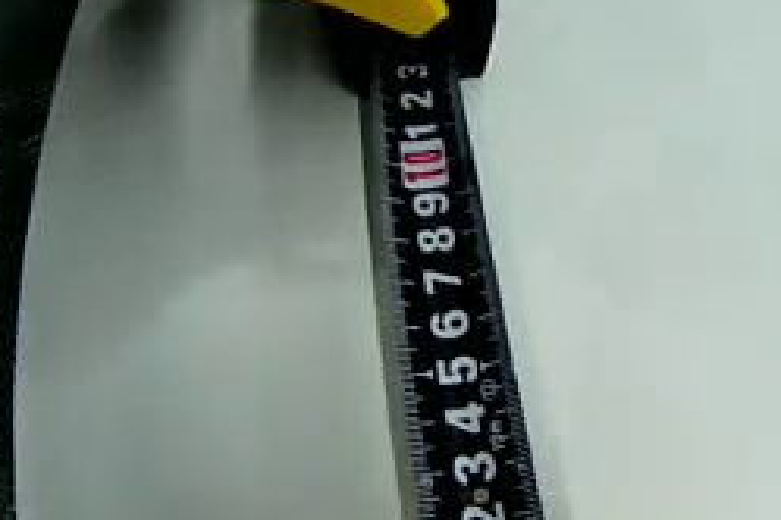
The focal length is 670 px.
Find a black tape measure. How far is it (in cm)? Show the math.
Position in the image: (459, 415)
Edges: (386, 351), (507, 334)
Apparent size = sqrt((507 - 386)^2 + (351 - 334)^2) = 122 px
Physical size ≈ 2.5 cm
Distance from the camera = focal length * physical size / apparent size = 670 * 2.5 / 122 = 13.7 cm
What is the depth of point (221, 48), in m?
0.19
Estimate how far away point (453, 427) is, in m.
0.13
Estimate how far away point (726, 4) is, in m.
0.19
